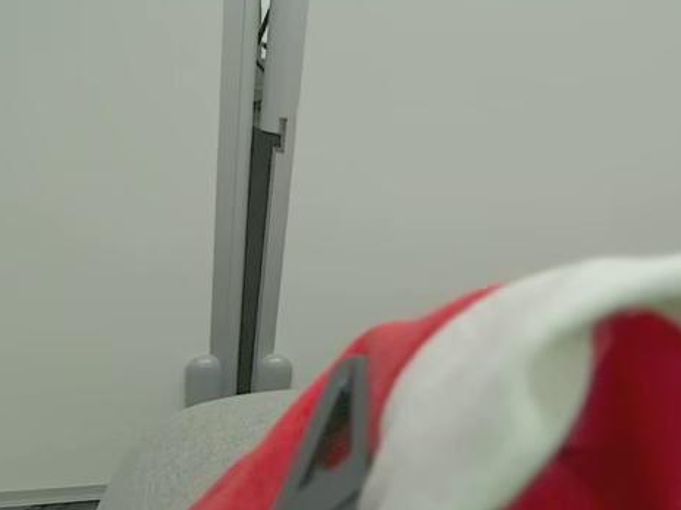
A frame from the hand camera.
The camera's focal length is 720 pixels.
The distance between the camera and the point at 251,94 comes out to 0.719 meters.
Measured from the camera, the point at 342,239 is 0.783 meters away.
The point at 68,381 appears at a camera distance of 0.759 meters.
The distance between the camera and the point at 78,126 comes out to 0.686 meters.
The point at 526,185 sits 0.813 meters from the camera.
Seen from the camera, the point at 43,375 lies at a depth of 0.749 meters.
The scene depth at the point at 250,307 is 0.795 meters.
